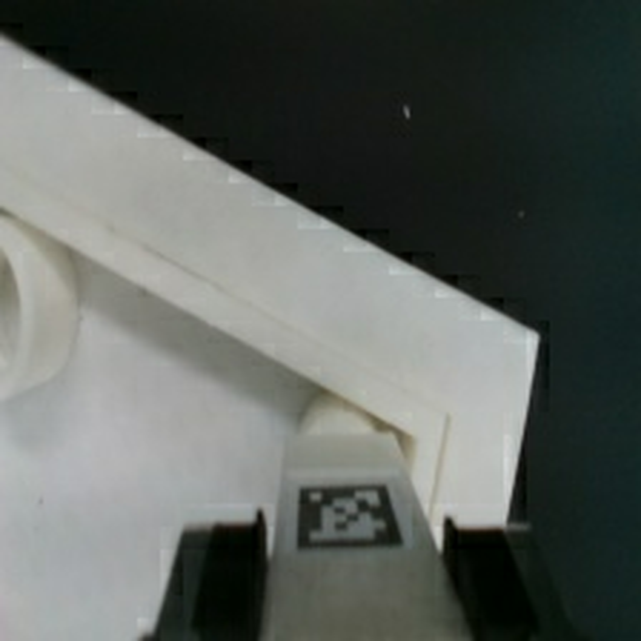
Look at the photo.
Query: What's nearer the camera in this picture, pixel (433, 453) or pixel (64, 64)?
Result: Pixel (433, 453)
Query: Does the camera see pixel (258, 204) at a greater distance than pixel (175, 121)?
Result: No
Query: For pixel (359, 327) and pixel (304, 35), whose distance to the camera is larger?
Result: Pixel (304, 35)
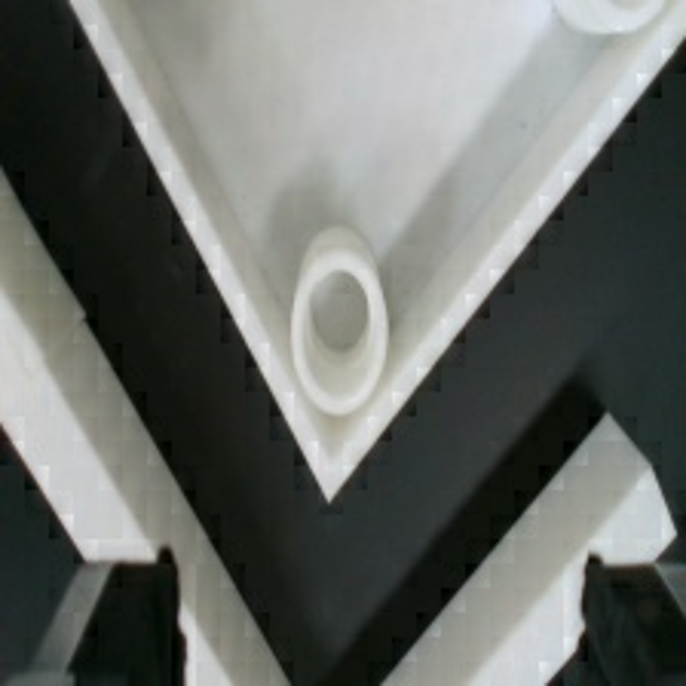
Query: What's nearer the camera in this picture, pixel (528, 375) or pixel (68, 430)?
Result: Pixel (68, 430)
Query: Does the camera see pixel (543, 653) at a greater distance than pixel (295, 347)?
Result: Yes
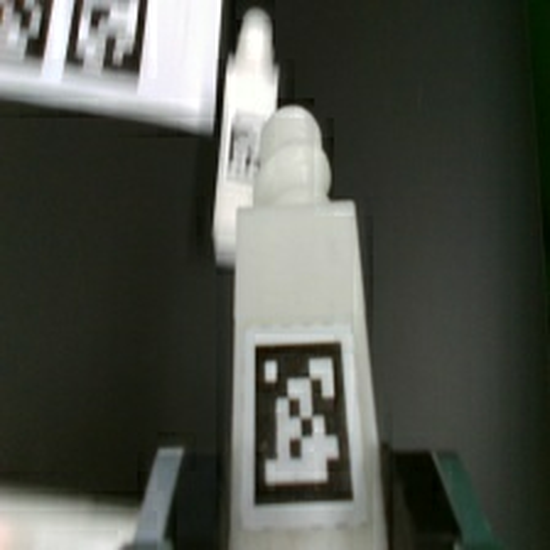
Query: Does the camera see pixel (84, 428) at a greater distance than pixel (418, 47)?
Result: No
